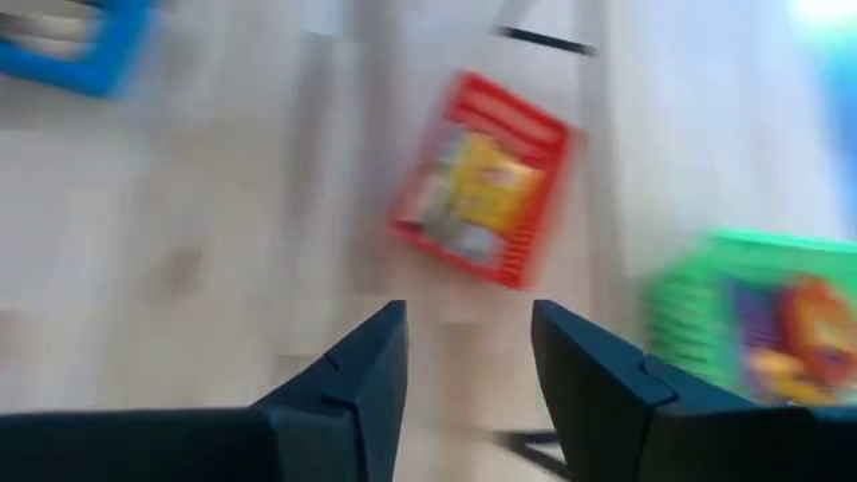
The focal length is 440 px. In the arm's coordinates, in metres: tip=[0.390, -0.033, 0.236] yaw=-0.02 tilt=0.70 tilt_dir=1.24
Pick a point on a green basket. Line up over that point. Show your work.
Green basket: at (694, 330)
Going straight down, the gripper lands at: (371, 356)
Error right in the image ≈ 0.283 m
Error up in the image ≈ 0.027 m
Image right, in the arm's axes = (cos(yaw), sin(yaw)) = (cos(-0.02), sin(-0.02)) = (1.000, -0.020)
Image up, in the arm's axes = (-sin(yaw), cos(yaw)) = (0.020, 1.000)
Move = error right × image right + error up × image up = 0.283 × (1.000, -0.020) + 0.027 × (0.020, 1.000) = (0.284, 0.021) m
Target = tip + move = (0.390, -0.033) + (0.284, 0.021) = (0.674, -0.012) m
Distance to move = √(0.284² + 0.021²) = 0.285 m
Already lined up (within 0.02 m)? 0.285 ≥ 0.02, so no
